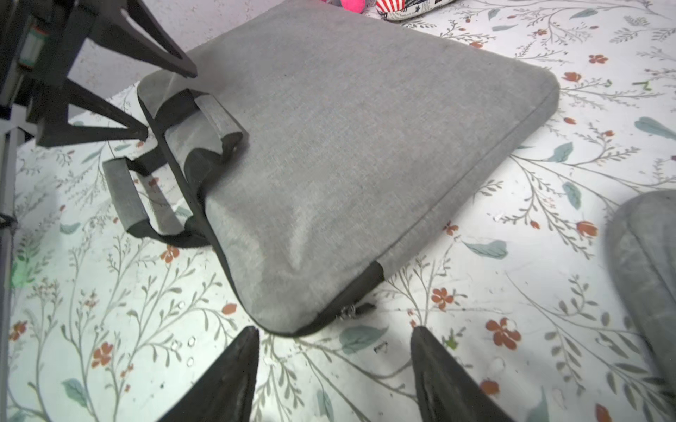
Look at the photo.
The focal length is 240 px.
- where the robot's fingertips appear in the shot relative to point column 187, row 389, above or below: above
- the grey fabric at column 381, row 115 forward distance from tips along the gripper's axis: 14.6 centimetres
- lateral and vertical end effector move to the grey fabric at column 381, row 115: right: 3.7 centimetres and up: 6.5 centimetres
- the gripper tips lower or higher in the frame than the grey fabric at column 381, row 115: lower
